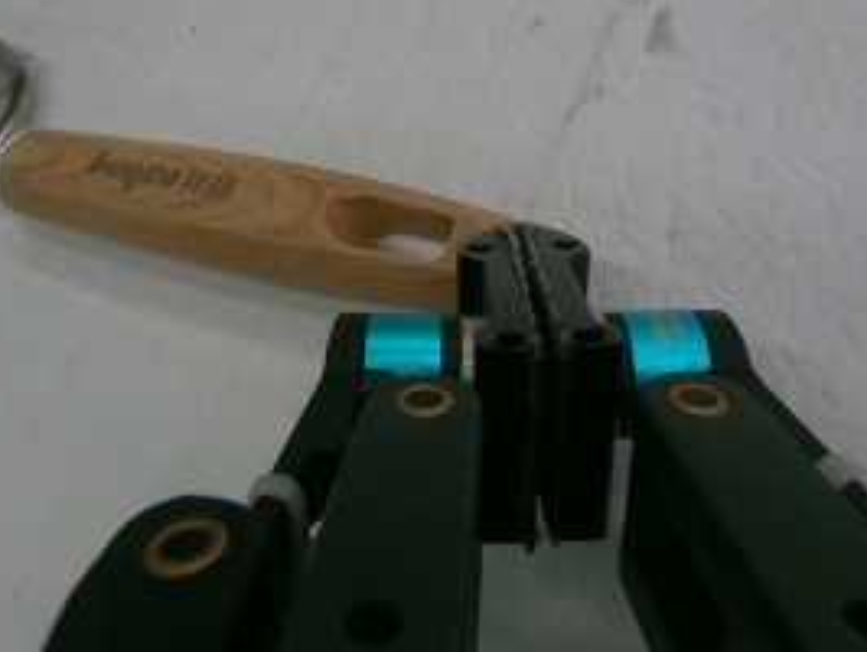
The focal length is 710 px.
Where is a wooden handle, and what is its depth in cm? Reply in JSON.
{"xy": [278, 220], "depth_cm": 12.1}
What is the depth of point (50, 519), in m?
0.124
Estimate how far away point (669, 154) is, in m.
0.116
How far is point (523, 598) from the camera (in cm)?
9.3
